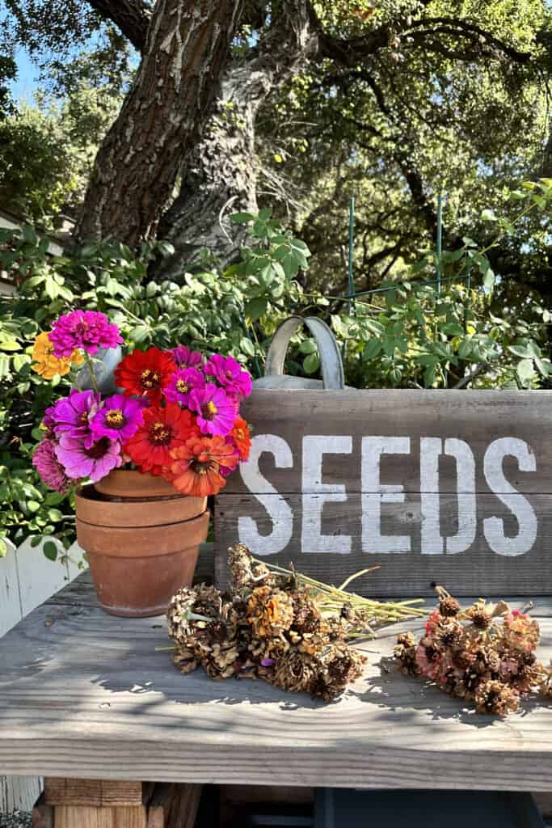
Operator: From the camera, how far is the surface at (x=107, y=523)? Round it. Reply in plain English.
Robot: The distance between the lens and the surface at (x=107, y=523) is 1.11 m.
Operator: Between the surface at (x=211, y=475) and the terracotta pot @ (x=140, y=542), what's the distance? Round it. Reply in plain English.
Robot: The surface at (x=211, y=475) and the terracotta pot @ (x=140, y=542) are 0.12 m apart.
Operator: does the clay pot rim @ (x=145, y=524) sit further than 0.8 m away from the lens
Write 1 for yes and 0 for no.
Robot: 1
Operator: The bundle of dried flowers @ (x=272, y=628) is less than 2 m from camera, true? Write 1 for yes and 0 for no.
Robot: 1
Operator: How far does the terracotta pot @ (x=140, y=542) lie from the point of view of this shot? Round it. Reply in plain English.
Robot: The terracotta pot @ (x=140, y=542) lies at roughly 1.12 m from the camera.
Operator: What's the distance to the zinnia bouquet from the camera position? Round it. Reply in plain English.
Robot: From the viewpoint of this photo, the zinnia bouquet is 1.10 m away.
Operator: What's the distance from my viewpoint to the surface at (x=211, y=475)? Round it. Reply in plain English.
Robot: The depth of the surface at (x=211, y=475) is 1.11 m.
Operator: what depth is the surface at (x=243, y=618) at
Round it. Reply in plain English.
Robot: Relative to the camera, the surface at (x=243, y=618) sits at a depth of 1.03 m.
